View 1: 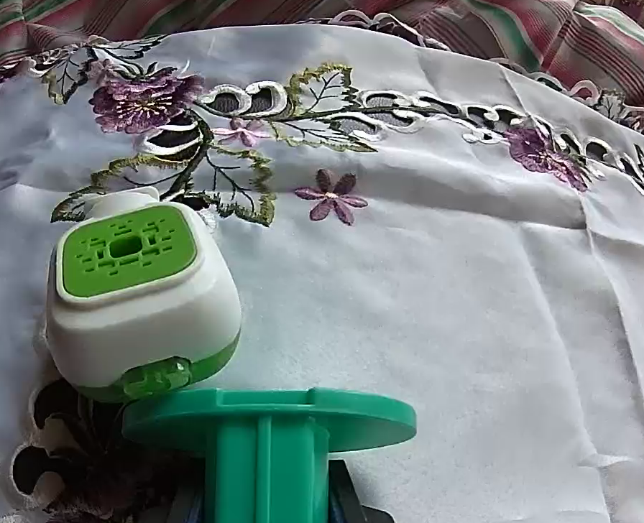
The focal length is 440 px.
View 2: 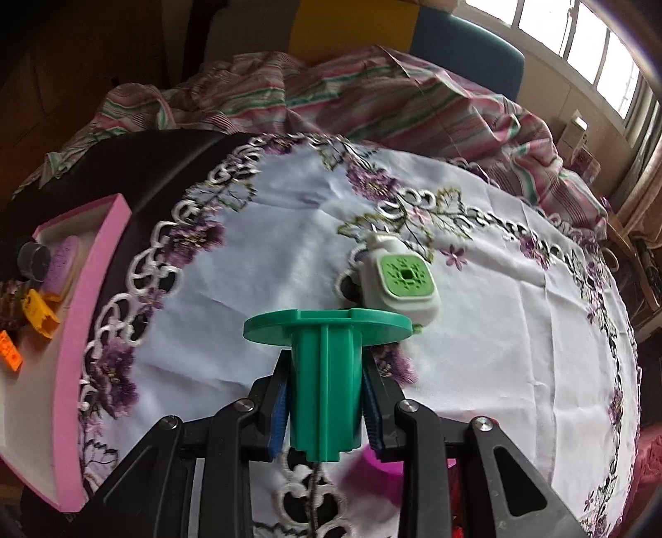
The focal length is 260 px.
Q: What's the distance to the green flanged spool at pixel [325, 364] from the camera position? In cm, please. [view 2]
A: Approximately 8.9 centimetres.
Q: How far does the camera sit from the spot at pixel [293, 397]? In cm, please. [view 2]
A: That's 8.7 centimetres.
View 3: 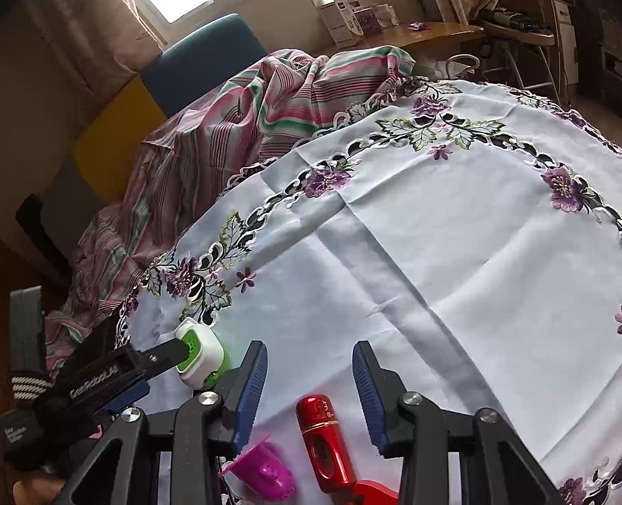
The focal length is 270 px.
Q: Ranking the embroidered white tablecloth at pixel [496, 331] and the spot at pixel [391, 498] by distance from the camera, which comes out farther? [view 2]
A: The embroidered white tablecloth at pixel [496, 331] is the more distant one.
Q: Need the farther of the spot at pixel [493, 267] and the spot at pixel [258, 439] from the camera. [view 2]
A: Probably the spot at pixel [493, 267].
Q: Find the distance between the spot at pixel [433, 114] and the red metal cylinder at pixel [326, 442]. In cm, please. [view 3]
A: Estimated: 40.6 centimetres.
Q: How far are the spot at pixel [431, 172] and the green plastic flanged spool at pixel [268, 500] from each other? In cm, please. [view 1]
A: Approximately 16.7 centimetres.
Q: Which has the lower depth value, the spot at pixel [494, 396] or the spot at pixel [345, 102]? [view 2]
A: Looks like the spot at pixel [494, 396].
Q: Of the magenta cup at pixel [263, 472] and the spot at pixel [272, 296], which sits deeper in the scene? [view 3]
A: The spot at pixel [272, 296] is farther.
